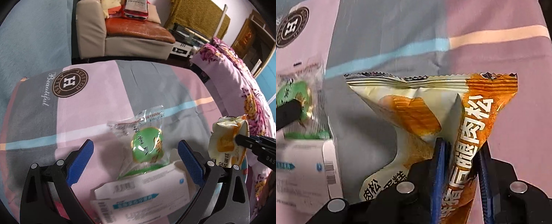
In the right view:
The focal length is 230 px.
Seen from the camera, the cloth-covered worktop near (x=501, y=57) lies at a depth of 0.199 meters.
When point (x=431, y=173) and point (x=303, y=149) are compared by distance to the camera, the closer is point (x=431, y=173).
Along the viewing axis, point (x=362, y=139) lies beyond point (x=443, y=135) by 0.097 meters.
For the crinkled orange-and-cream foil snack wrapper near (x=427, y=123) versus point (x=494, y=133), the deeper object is point (x=494, y=133).
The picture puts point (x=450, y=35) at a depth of 0.223 meters.
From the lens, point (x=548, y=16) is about 0.739 meters away.
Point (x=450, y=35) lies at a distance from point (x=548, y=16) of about 0.780 meters.
